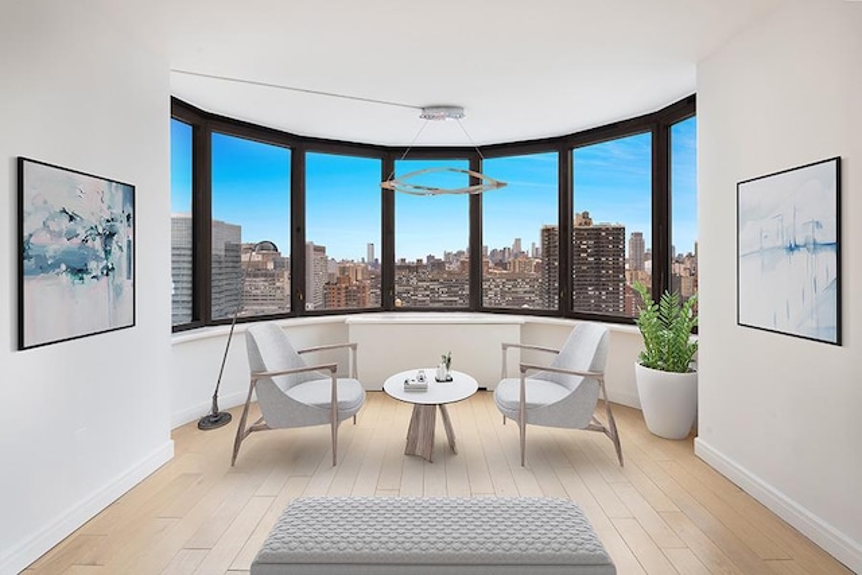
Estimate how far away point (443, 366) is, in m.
3.857
